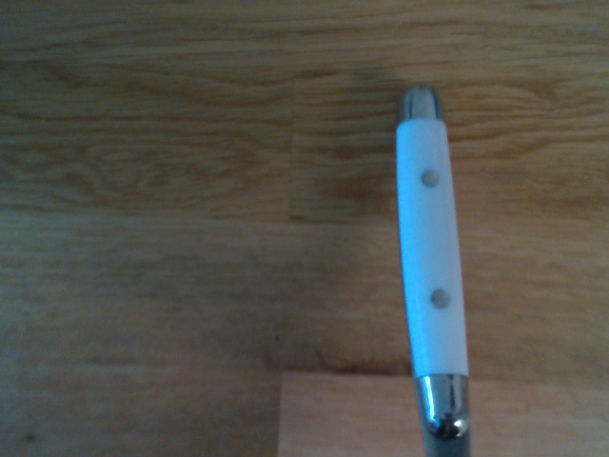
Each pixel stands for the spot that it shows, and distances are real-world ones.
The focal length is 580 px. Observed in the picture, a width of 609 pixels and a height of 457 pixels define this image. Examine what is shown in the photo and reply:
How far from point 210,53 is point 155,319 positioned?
0.085 meters

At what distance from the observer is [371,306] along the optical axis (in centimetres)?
17.8

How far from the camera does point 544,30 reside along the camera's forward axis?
0.177 metres

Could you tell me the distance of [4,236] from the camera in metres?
0.183

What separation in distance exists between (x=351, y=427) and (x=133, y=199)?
98mm

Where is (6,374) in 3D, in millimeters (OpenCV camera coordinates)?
(-93, 47, 181)

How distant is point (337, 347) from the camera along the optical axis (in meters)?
0.179

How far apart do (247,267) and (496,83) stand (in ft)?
0.311

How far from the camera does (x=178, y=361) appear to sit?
180 mm

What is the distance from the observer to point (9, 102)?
0.183m

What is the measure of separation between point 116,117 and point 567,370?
0.159 metres

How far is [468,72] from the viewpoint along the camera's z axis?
6.99 inches

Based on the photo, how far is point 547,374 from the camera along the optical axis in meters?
0.176

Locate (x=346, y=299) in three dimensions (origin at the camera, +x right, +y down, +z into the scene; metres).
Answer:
(0.013, 0.024, 0.179)

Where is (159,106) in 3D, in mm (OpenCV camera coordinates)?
(-46, -37, 181)

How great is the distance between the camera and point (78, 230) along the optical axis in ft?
0.596

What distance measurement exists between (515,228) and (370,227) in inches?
1.72

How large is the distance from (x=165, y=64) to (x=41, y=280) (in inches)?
3.06
